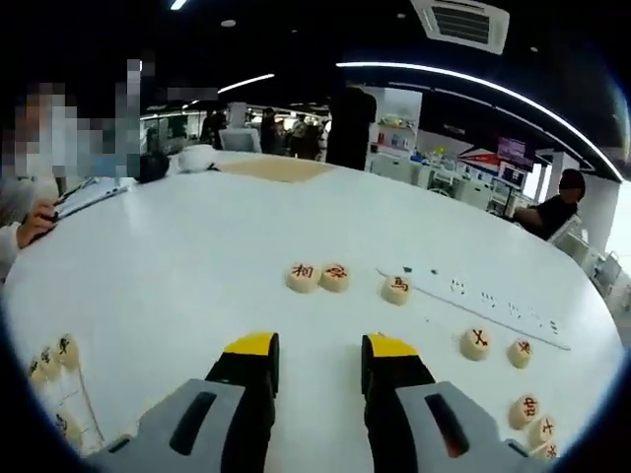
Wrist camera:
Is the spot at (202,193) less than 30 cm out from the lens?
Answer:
No
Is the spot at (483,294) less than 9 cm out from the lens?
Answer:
No
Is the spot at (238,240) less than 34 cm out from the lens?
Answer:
Yes
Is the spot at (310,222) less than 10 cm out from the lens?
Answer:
No
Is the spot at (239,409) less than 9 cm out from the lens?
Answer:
Yes
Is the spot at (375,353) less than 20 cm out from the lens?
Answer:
Yes
